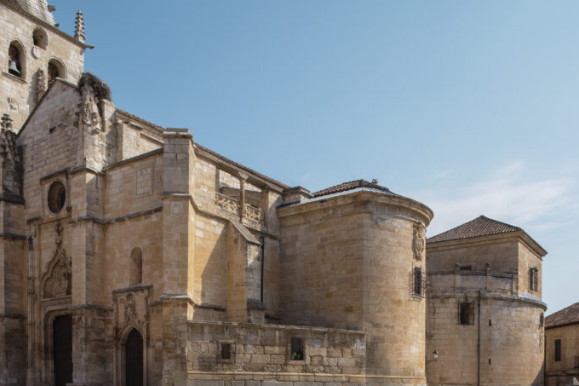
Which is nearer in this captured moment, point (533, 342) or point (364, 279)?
point (364, 279)

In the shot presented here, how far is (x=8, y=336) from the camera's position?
75.0 feet

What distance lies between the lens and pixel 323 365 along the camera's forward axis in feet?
62.6

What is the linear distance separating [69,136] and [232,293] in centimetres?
781

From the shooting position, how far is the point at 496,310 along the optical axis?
1109 inches

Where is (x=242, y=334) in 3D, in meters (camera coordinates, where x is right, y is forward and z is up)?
(-1.27, 17.71, -3.80)

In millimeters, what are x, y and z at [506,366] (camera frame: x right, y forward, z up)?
(9250, 27908, -7401)

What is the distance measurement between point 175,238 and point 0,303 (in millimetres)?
8587

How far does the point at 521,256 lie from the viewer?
1218 inches

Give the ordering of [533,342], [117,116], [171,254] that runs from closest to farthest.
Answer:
[171,254]
[117,116]
[533,342]

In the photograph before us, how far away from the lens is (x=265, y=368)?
1795cm

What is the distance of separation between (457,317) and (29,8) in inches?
1030

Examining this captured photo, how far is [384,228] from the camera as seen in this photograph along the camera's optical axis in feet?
69.7

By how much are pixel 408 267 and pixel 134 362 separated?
9.14 metres

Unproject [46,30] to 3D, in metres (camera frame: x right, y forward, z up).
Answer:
(-12.73, 33.89, 8.52)

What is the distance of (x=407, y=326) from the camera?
69.6 ft

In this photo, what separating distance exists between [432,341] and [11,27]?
2487 cm

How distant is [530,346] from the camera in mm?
29052

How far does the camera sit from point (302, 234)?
74.7 ft

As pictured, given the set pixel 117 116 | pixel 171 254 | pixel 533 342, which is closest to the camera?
pixel 171 254

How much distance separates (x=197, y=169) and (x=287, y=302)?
600 centimetres

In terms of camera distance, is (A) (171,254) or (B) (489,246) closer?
(A) (171,254)
